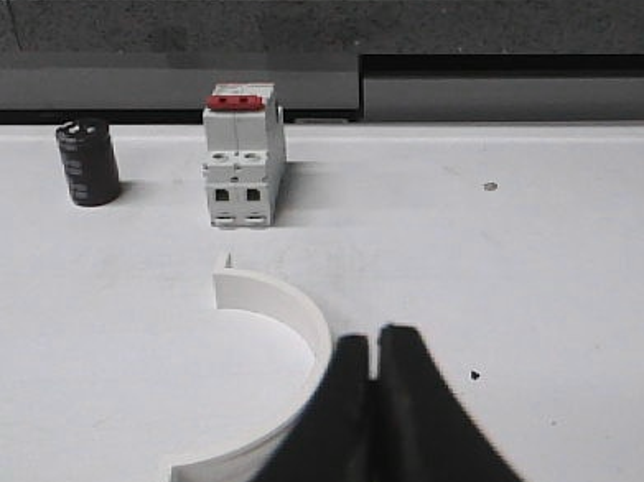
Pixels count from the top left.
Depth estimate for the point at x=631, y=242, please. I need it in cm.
44.1 centimetres
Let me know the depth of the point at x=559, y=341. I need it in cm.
37.9 centimetres
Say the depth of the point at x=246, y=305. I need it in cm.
41.3 centimetres
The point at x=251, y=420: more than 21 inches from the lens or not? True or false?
False
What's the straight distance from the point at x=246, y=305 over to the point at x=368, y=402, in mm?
324 millimetres
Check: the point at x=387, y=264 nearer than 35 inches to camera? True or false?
True
